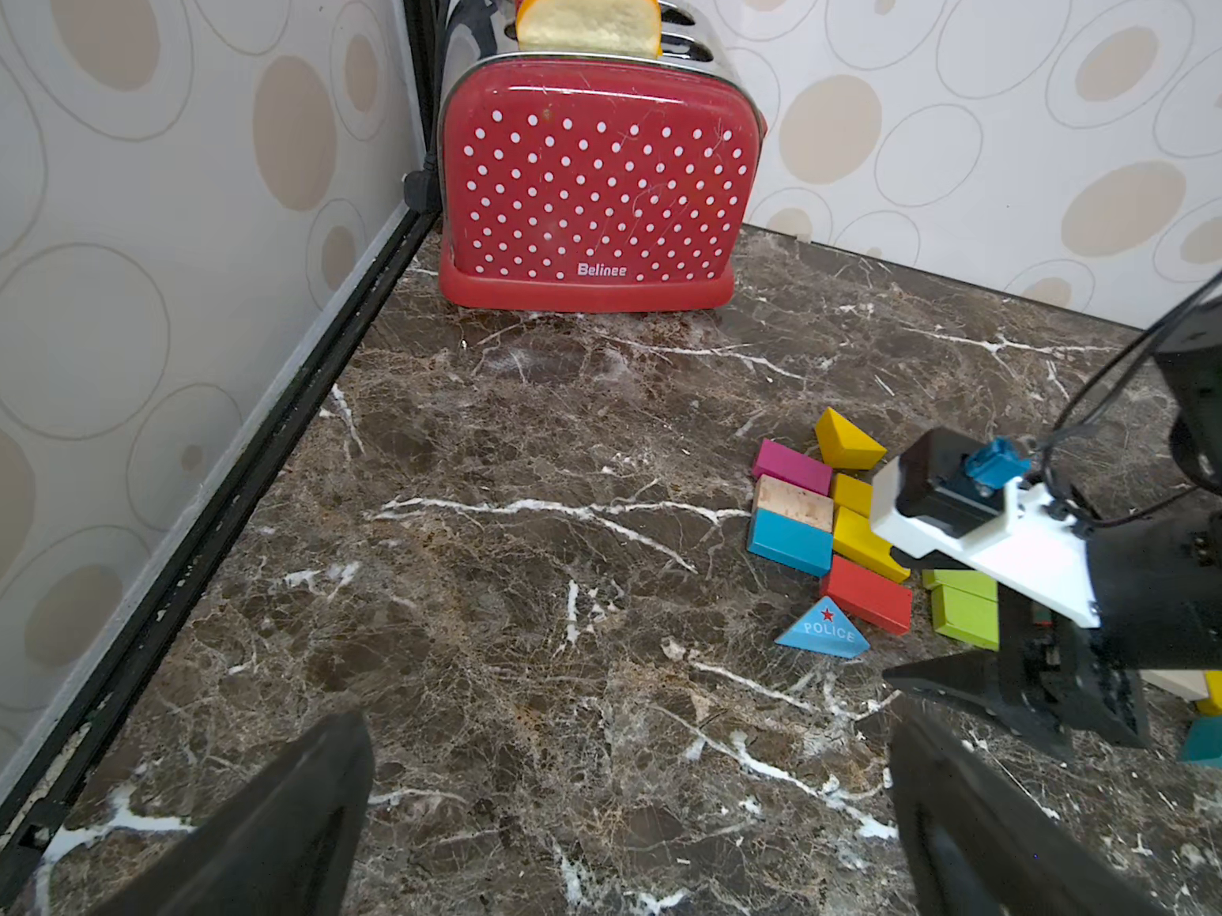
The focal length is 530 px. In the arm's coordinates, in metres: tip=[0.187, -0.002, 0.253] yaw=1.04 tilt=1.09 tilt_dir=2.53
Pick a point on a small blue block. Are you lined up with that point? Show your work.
Small blue block: at (781, 538)
Where the gripper would land if it went straight down: (560, 810)
Offset right in the picture ≈ 0.153 m
Offset up in the picture ≈ 0.158 m
Picture right, in the arm's axes = (cos(yaw), sin(yaw)) = (cos(1.04), sin(1.04)) = (0.506, 0.862)
Picture up, in the arm's axes = (-sin(yaw), cos(yaw)) = (-0.862, 0.506)
Move = offset right × picture right + offset up × picture up = 0.153 × (0.506, 0.862) + 0.158 × (-0.862, 0.506) = (-0.059, 0.212) m
Target = tip + move = (0.187, -0.002) + (-0.059, 0.212) = (0.128, 0.210) m
Length of the move = √((-0.059)² + 0.212²) = 0.220 m
Lined up (within 0.02 m)? 0.220 ≥ 0.02, so no
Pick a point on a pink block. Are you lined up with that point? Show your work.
Pink block: at (781, 463)
Where the gripper would land if it went straight down: (560, 810)
Offset right in the picture ≈ 0.164 m
Offset up in the picture ≈ 0.220 m
Picture right, in the arm's axes = (cos(yaw), sin(yaw)) = (cos(1.04), sin(1.04)) = (0.506, 0.862)
Picture up, in the arm's axes = (-sin(yaw), cos(yaw)) = (-0.862, 0.506)
Move = offset right × picture right + offset up × picture up = 0.164 × (0.506, 0.862) + 0.220 × (-0.862, 0.506) = (-0.107, 0.253) m
Target = tip + move = (0.187, -0.002) + (-0.107, 0.253) = (0.080, 0.251) m
Length of the move = √((-0.107)² + 0.253²) = 0.275 m
Lined up (within 0.02 m)? 0.275 ≥ 0.02, so no
